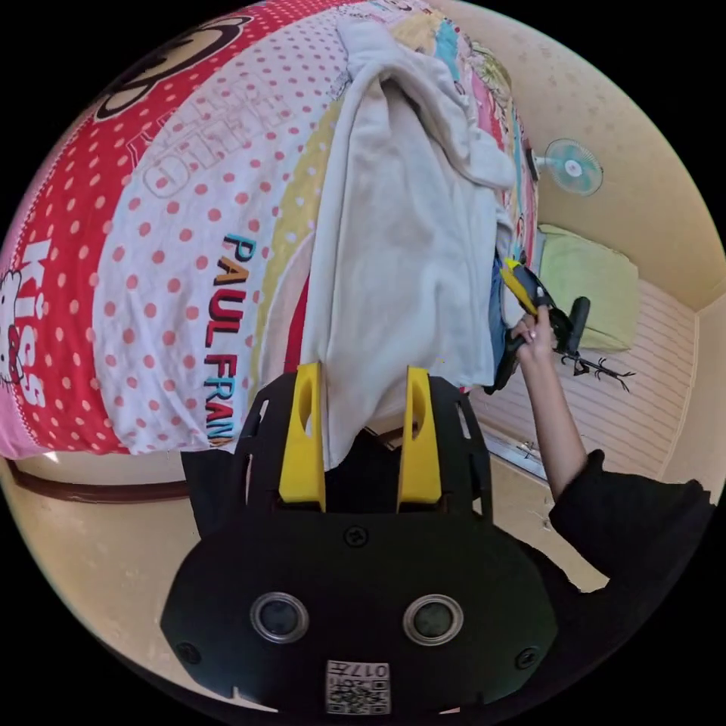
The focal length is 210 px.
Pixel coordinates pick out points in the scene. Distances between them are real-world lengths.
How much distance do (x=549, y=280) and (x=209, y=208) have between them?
1914 millimetres

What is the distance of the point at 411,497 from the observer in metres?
0.061

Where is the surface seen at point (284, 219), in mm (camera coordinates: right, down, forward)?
(-53, -96, 111)

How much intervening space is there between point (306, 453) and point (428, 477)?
4.4 centimetres

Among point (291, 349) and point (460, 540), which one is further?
point (291, 349)

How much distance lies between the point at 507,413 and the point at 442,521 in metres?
2.348

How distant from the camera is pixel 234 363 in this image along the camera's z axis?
0.388ft

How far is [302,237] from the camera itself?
0.125 metres

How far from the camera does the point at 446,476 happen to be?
0.066 m

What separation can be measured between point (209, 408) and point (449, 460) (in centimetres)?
14.2

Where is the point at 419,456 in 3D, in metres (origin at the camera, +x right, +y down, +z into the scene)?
(0.019, 0.032, 0.073)

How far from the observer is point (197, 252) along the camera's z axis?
0.082 m

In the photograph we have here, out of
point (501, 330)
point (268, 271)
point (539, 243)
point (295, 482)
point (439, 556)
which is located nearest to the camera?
point (439, 556)

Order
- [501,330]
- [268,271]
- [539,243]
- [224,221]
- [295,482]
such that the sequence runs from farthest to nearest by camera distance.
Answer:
1. [539,243]
2. [501,330]
3. [268,271]
4. [224,221]
5. [295,482]

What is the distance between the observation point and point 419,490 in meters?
0.063

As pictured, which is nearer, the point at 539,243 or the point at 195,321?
the point at 195,321

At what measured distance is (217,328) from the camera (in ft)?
0.341

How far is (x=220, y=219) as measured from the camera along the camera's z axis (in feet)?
0.275

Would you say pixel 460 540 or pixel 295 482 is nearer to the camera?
pixel 460 540

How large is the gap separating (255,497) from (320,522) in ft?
0.085

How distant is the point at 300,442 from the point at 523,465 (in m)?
2.059

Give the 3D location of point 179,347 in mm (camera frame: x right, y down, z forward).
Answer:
(-104, -12, 91)

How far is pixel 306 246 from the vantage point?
130 millimetres
